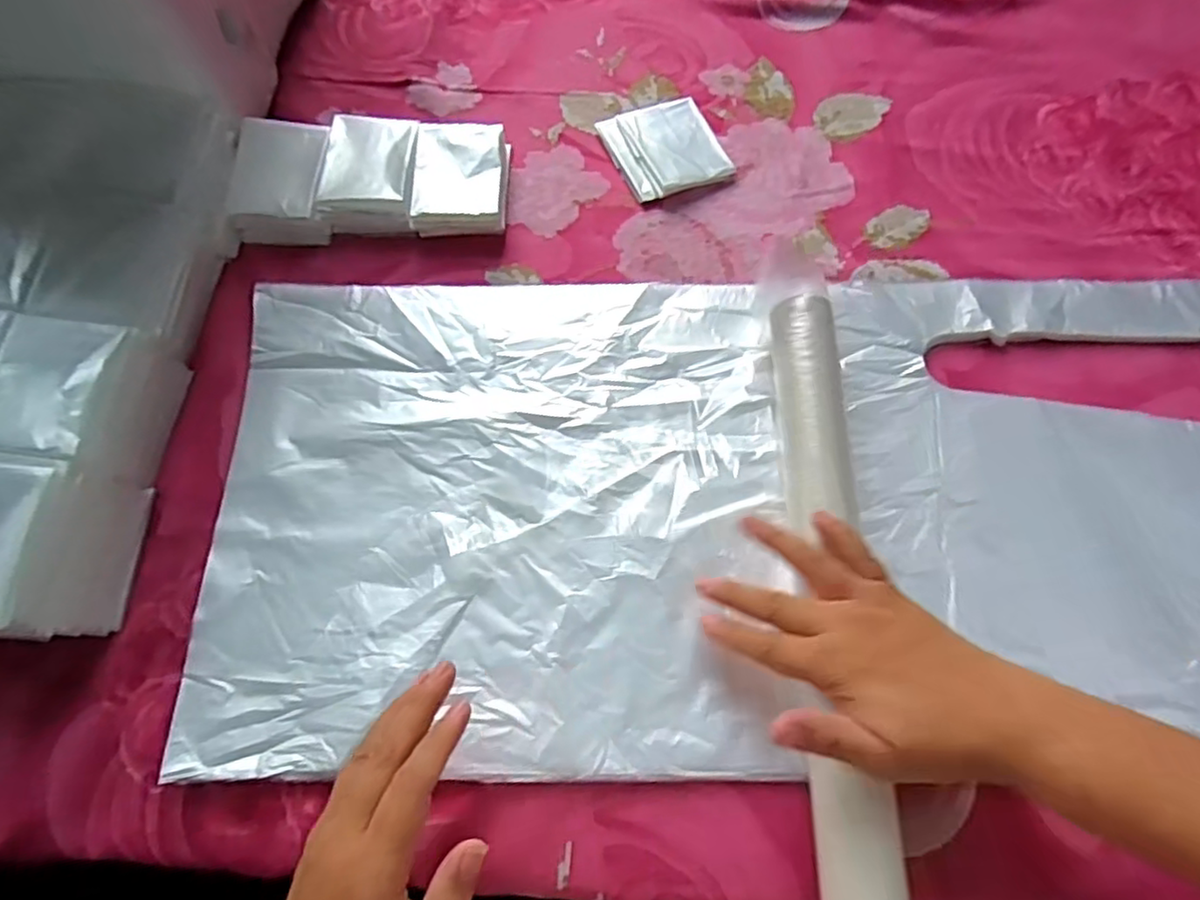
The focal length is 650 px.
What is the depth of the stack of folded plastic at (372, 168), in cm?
48.8
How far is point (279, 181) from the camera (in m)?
0.47
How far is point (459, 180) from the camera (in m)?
0.47
